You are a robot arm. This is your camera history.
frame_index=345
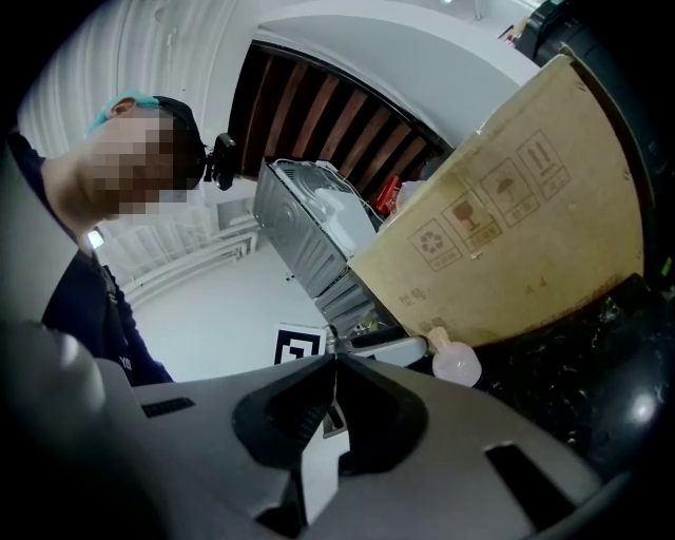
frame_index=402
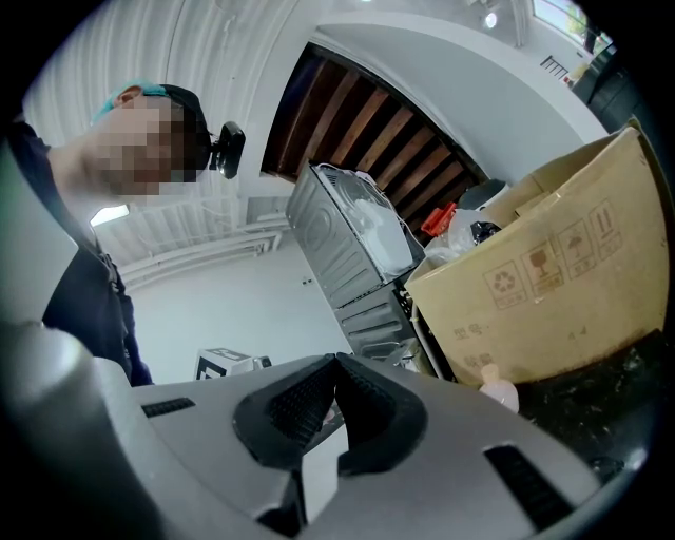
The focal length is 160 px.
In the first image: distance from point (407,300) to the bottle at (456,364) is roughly 0.14 m
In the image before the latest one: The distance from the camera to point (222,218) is 1.71 m.
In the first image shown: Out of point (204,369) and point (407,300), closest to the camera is point (407,300).
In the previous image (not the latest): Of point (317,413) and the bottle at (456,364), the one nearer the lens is point (317,413).
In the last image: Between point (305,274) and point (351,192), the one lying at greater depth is point (305,274).
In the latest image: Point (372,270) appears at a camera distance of 0.70 m.
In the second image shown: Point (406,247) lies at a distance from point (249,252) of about 2.29 m.
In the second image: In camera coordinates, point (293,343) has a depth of 2.11 m.
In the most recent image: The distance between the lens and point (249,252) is 2.28 m.
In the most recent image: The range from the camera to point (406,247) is 0.81 m.
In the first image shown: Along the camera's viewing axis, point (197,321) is 1.68 m out.
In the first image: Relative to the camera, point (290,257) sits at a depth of 1.02 m.
